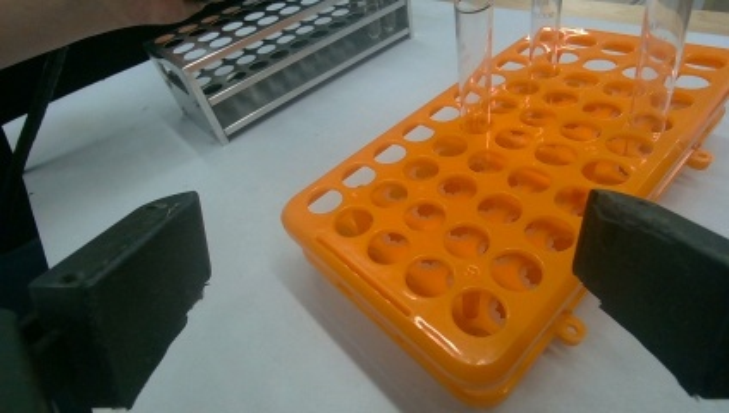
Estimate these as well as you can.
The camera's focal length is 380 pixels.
- Would you say the point at (315, 288) is behind the point at (471, 49), depth-wise, from the camera's view? True or false?
- true
- Would you say the point at (425, 69) is behind the point at (509, 326), depth-wise, from the camera's view? True or false?
- true
- Would you say the point at (545, 253) is behind the point at (81, 147), depth-wise, from the camera's view? True or false?
- false
- Checking: how far is the point at (528, 345) from my camera right now in cm? Reply in plain English.
- From where the picture was taken, the point at (528, 345) is about 12.1 cm away.
- What's the as-the-crow-flies distance from the point at (509, 326) to the point at (471, 49) in cm? Reply in plain English.
- The real-world distance between the point at (509, 326) and the point at (471, 49) is approximately 11.6 cm.
- Give an estimate of the distance between the point at (315, 288) and the point at (545, 253). In cm, please. Reply in plain English.
- Measured in 3D, the distance from the point at (315, 288) to the point at (545, 253) is 12.0 cm.
